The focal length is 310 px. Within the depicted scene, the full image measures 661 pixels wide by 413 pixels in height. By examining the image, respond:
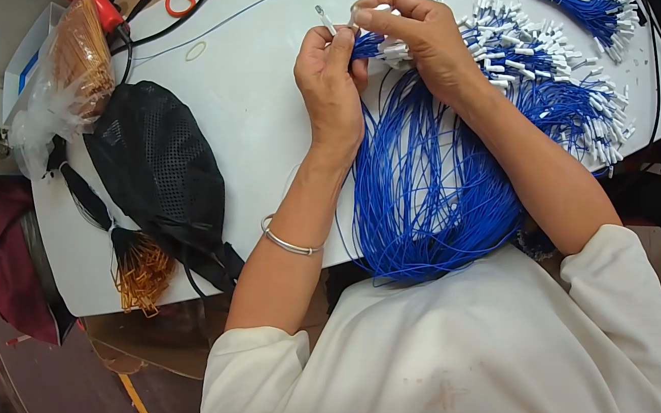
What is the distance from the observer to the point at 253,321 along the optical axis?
0.289 m

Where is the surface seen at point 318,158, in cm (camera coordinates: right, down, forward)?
(-1.1, -4.1, 26.8)

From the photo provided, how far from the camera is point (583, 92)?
0.822ft

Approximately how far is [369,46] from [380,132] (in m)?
0.089

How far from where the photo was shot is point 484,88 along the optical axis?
225mm

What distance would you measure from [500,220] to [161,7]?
1.766ft

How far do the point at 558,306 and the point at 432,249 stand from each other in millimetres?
155

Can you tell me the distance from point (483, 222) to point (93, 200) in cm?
51.9

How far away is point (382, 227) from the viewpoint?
0.321 meters

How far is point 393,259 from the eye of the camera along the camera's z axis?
323 millimetres

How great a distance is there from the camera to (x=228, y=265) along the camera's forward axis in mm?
354

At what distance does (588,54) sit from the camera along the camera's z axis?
0.244m

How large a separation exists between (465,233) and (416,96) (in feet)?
0.501

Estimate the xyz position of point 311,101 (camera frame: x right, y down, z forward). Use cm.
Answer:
(-1.7, -9.0, 25.8)

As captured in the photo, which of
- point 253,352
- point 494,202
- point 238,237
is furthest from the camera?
point 238,237

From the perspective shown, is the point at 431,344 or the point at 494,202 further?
the point at 494,202

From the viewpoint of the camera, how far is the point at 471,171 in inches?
11.46

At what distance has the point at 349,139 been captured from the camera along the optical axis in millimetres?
267

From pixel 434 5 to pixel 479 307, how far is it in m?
0.266

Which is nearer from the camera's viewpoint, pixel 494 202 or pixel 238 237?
pixel 494 202

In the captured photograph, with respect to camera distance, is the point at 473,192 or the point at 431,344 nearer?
the point at 431,344

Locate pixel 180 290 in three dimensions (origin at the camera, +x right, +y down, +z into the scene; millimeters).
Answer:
(-204, 117, 382)

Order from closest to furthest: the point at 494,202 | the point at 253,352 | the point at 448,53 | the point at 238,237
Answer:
the point at 448,53 < the point at 253,352 < the point at 494,202 < the point at 238,237
